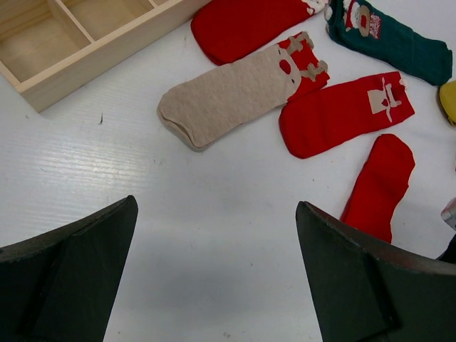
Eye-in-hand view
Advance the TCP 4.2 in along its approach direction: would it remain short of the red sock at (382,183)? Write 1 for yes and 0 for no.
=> 1
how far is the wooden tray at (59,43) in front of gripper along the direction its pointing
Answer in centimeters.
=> It's 21.3 cm.
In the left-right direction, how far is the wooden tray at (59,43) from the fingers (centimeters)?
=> Something like 17.7 cm left.
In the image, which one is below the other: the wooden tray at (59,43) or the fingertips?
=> In the image, the fingertips are below the wooden tray at (59,43).
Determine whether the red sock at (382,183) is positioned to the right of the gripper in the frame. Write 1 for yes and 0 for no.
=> 1
